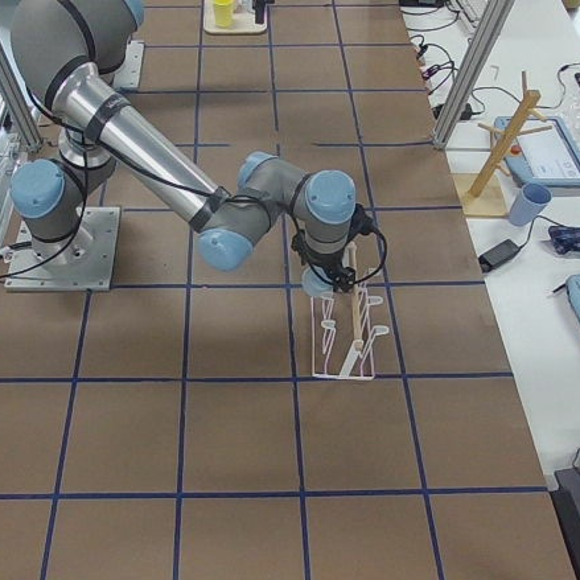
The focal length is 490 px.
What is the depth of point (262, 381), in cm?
105.9
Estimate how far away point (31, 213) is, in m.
1.037
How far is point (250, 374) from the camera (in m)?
1.065
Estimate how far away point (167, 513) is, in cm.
92.9
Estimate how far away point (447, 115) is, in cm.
131.9
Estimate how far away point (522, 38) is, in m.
1.793
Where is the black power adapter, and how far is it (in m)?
(497, 255), 1.285 m
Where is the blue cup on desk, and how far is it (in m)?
(533, 198), 1.301 m
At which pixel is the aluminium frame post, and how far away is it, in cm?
(489, 28), 110.4 cm
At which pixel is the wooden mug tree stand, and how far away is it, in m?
(486, 192), 1.401 m
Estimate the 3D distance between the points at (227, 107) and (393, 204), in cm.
59.4
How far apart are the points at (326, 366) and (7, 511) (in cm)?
70.1
